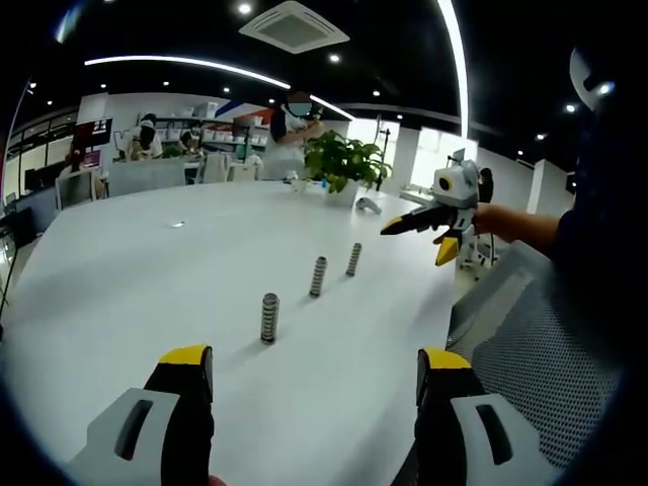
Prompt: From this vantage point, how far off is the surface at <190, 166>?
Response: Approximately 246.8 cm.

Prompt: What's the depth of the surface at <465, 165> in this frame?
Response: Somewhere near 27.7 cm.

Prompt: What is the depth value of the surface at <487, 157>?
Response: 349.8 cm or so.

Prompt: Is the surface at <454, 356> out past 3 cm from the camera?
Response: yes

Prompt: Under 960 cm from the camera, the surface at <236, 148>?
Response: yes

